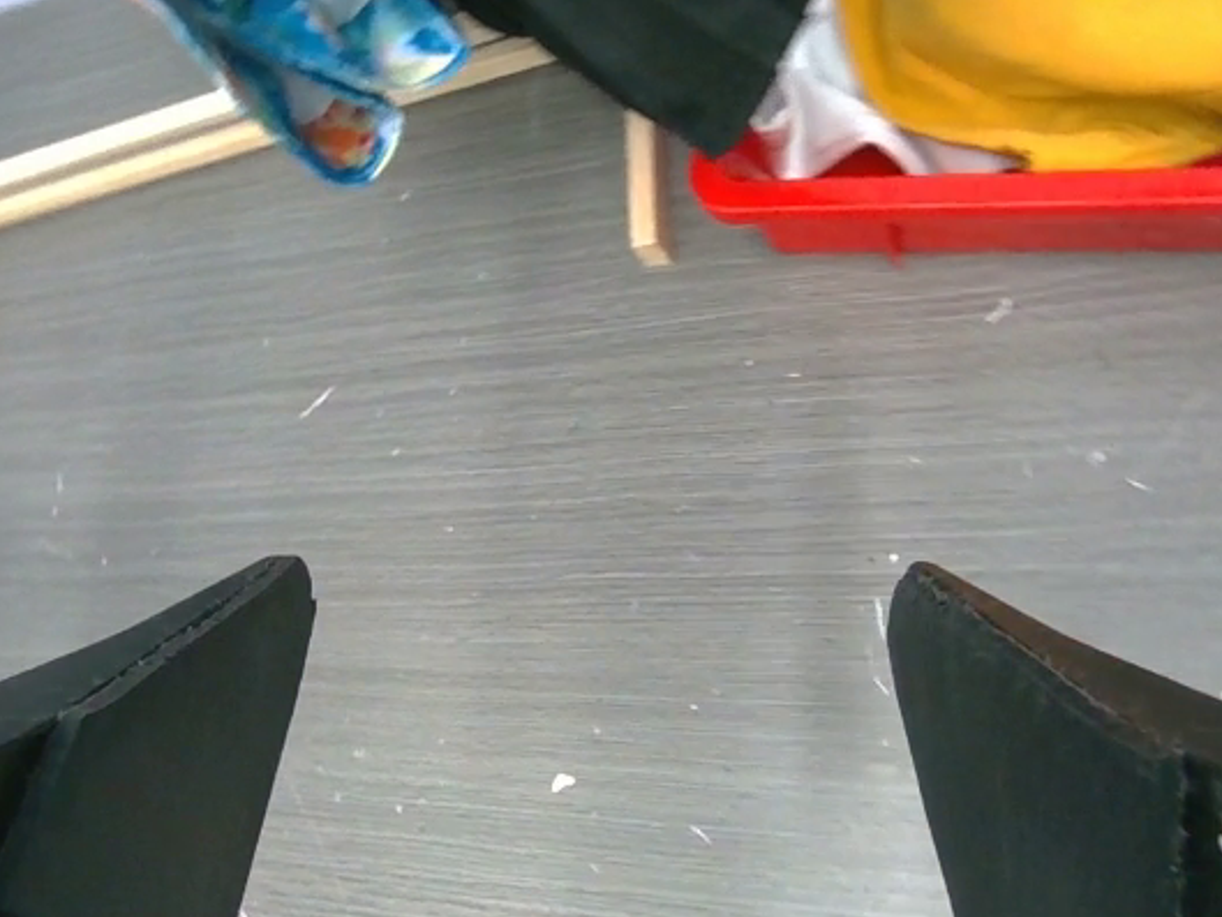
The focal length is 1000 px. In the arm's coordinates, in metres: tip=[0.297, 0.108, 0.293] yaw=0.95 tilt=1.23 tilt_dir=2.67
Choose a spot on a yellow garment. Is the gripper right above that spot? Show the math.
Yellow garment: at (1103, 33)
Going straight down, the gripper lands at: (869, 716)
Gap right in the picture ≈ 0.110 m
Gap up in the picture ≈ 0.214 m
Picture right, in the arm's axes = (cos(yaw), sin(yaw)) = (cos(0.95), sin(0.95)) = (0.582, 0.813)
Picture up, in the arm's axes = (-sin(yaw), cos(yaw)) = (-0.813, 0.582)
Move = gap right × picture right + gap up × picture up = 0.110 × (0.582, 0.813) + 0.214 × (-0.813, 0.582) = (-0.110, 0.214) m
Target = tip + move = (0.297, 0.108) + (-0.110, 0.214) = (0.187, 0.322) m
Distance to move = √((-0.110)² + 0.214²) = 0.241 m
Lined up (within 0.02 m)? 0.241 ≥ 0.02, so no
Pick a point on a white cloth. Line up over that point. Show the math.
White cloth: at (816, 121)
Going straight down, the gripper lands at: (869, 716)
Gap right in the picture ≈ 0.006 m, after correcting for the viewing angle (in raw pixels, the point is left of the landing spot)
Gap up in the picture ≈ 0.239 m
Picture right, in the arm's axes = (cos(yaw), sin(yaw)) = (cos(0.95), sin(0.95)) = (0.582, 0.813)
Picture up, in the arm's axes = (-sin(yaw), cos(yaw)) = (-0.813, 0.582)
Move = gap right × picture right + gap up × picture up = 0.006 × (0.582, 0.813) + 0.239 × (-0.813, 0.582) = (-0.191, 0.144) m
Target = tip + move = (0.297, 0.108) + (-0.191, 0.144) = (0.106, 0.252) m
Distance to move = √((-0.191)² + 0.144²) = 0.239 m
Lined up before moving (within 0.02 m)? 0.239 ≥ 0.02, so no
